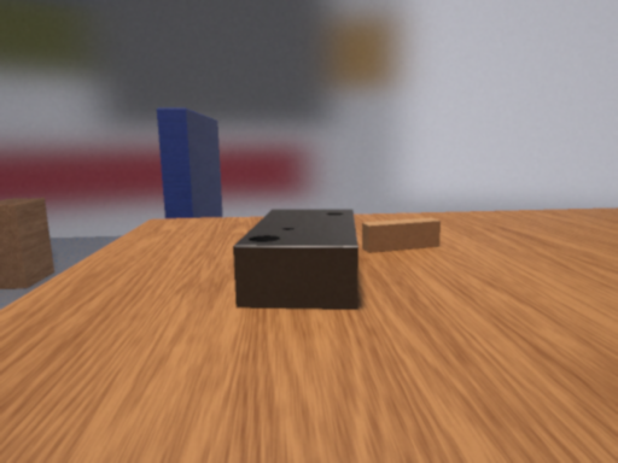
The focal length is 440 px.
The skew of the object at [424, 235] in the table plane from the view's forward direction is 74°.
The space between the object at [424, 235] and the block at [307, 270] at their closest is 0.015 metres.
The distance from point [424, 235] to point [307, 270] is 0.260 metres.
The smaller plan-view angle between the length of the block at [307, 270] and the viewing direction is 5°.
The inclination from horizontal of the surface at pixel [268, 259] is 90°.
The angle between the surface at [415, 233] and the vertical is 0°.
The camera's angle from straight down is 79°.
